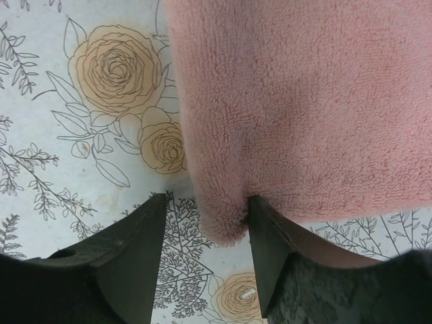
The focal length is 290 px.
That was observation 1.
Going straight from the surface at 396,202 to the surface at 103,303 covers 158 mm.
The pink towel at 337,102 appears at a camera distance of 140 mm.
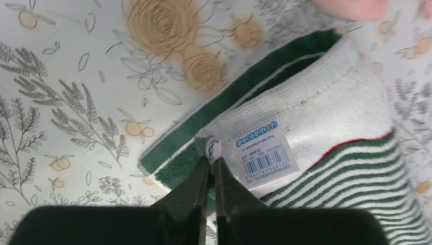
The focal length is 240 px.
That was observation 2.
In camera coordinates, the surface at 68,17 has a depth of 145 mm.
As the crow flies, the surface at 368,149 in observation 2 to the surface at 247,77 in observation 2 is 127 mm.
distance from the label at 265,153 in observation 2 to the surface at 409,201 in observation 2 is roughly 212 mm
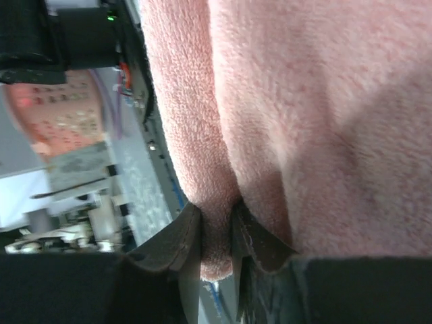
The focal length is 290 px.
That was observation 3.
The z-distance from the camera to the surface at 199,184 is 121 mm.
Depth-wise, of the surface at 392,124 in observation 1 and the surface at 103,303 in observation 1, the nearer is the surface at 103,303 in observation 1.
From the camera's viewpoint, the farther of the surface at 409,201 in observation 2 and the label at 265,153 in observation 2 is the surface at 409,201 in observation 2.
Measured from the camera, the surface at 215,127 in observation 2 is 166 mm away.
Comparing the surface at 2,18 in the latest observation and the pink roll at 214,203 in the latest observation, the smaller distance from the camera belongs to the pink roll at 214,203 in the latest observation.
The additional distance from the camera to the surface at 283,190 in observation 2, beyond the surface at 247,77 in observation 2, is 39 mm.
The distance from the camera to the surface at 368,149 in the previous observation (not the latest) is 209 mm.
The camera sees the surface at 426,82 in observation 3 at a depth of 66 mm.
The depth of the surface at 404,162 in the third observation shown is 73 mm.
